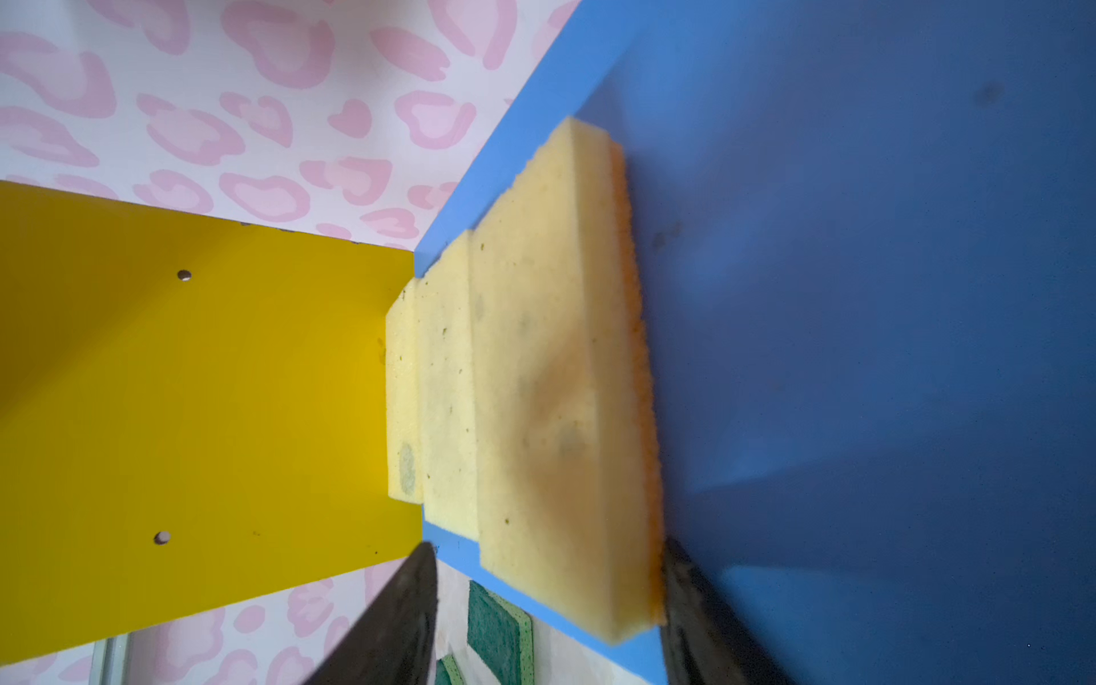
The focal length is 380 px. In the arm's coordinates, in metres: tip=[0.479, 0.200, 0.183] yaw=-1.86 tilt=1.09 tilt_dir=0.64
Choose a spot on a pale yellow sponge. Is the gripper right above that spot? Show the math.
Pale yellow sponge: at (565, 412)
Going straight down, the gripper lands at: (552, 559)
Offset right in the image: about 0.005 m
Offset up in the image: about 0.035 m
Image right, in the arm's axes = (cos(yaw), sin(yaw)) = (cos(-1.86), sin(-1.86)) = (-0.285, -0.958)
Image up, in the arm's axes = (-sin(yaw), cos(yaw)) = (0.958, -0.285)
Move = offset right * image right + offset up * image up = 0.005 * (-0.285, -0.958) + 0.035 * (0.958, -0.285) = (0.032, -0.015) m
New position = tip + move = (0.479, 0.200) + (0.032, -0.015) = (0.511, 0.185) m
Distance to move = sqrt(0.032^2 + (-0.015)^2) = 0.035 m
Lined up (within 0.02 m)? 0.035 >= 0.02, so no
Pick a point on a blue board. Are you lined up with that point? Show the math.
Blue board: at (862, 148)
Going straight down, the gripper lands at: (552, 559)
Offset right in the image: about 0.060 m
Offset up in the image: about 0.079 m
Image right, in the arm's axes = (cos(yaw), sin(yaw)) = (cos(-1.86), sin(-1.86)) = (-0.285, -0.958)
Image up, in the arm's axes = (-sin(yaw), cos(yaw)) = (0.958, -0.285)
Move = offset right * image right + offset up * image up = 0.060 * (-0.285, -0.958) + 0.079 * (0.958, -0.285) = (0.059, -0.080) m
New position = tip + move = (0.479, 0.200) + (0.059, -0.080) = (0.538, 0.120) m
Distance to move = sqrt(0.059^2 + (-0.080)^2) = 0.099 m
Lined up (within 0.02 m)? 0.099 >= 0.02, so no
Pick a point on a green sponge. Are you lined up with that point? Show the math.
Green sponge: at (500, 626)
Going straight down, the gripper lands at: (552, 559)
Offset right in the image: about -0.308 m
Offset up in the image: about -0.204 m
Image right, in the arm's axes = (cos(yaw), sin(yaw)) = (cos(-1.86), sin(-1.86)) = (-0.285, -0.958)
Image up, in the arm's axes = (-sin(yaw), cos(yaw)) = (0.958, -0.285)
Move = offset right * image right + offset up * image up = -0.308 * (-0.285, -0.958) + (-0.204) * (0.958, -0.285) = (-0.108, 0.353) m
New position = tip + move = (0.479, 0.200) + (-0.108, 0.353) = (0.371, 0.553) m
Distance to move = sqrt((-0.108)^2 + 0.353^2) = 0.369 m
Lined up (within 0.02 m)? 0.369 >= 0.02, so no
